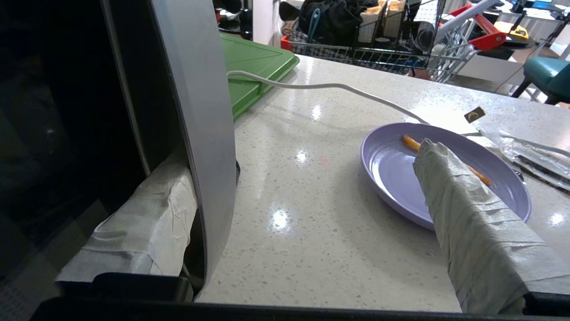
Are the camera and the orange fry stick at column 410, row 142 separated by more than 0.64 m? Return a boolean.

False

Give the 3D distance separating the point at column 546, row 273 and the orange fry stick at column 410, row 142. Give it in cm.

35.9 cm.

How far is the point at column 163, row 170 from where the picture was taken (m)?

0.102 m.

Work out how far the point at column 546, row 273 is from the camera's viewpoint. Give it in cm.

6.8 cm.

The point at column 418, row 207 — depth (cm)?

32.7 cm.

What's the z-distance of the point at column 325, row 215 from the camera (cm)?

30.5 cm.

